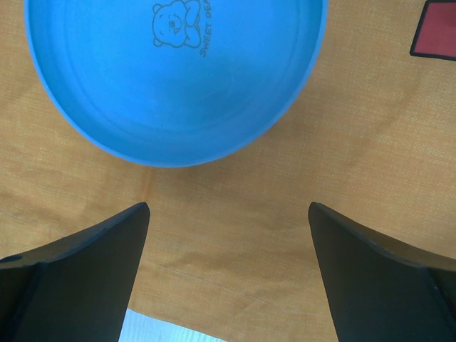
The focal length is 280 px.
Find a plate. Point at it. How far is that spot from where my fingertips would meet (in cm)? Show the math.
Where the fingertips would meet: pixel (226, 207), depth ≈ 14.9 cm
Plate: pixel (178, 78), depth ≈ 20.3 cm
Forward = object depth - fingertip depth = 20.3 - 14.9 = 5.4 cm
Right of the fingertips ≈ -3.5 cm
Down from the fingertips ≈ -8.8 cm
Distance = √(forward² + right² + down²) = √(5.4² + (-3.5)² + (-8.8)²) = 10.9 cm
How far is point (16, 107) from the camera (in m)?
0.223
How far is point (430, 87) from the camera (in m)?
0.183
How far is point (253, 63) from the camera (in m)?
0.194
